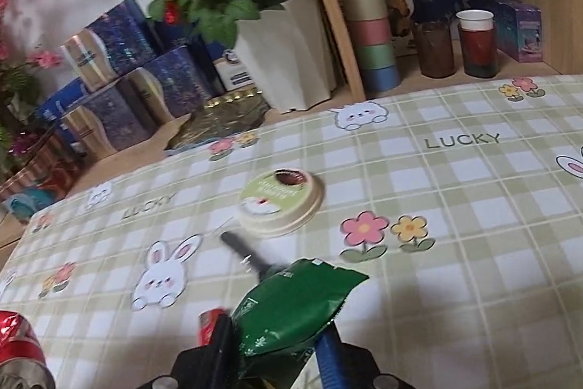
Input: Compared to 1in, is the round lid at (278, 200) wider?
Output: yes
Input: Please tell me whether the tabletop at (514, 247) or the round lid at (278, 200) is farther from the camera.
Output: The round lid is further.
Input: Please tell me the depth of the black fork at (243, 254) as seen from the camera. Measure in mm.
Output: The camera is 304mm from the black fork at (243, 254).
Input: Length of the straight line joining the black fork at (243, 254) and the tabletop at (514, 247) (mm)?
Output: That's roughly 236mm.
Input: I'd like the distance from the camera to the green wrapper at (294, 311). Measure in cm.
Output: 10.4cm, roughly.
